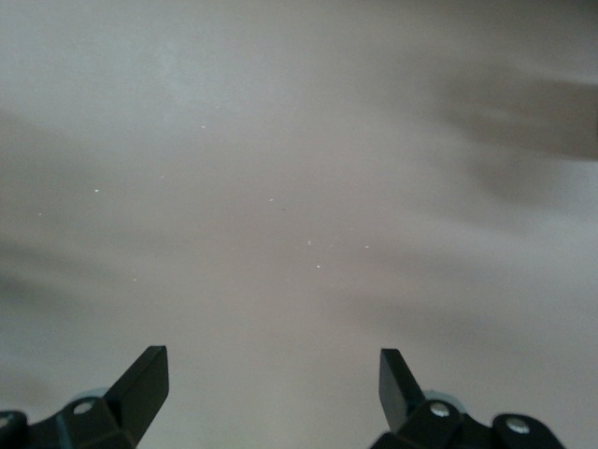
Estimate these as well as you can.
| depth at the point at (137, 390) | 12.2 cm |
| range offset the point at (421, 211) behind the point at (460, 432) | 42.0 cm |
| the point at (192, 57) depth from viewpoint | 49.4 cm |
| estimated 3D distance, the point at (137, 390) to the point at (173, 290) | 46.8 cm |
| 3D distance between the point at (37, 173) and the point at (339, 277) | 48.1 cm |
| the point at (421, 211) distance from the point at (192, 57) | 38.7 cm |
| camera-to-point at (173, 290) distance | 56.5 cm |
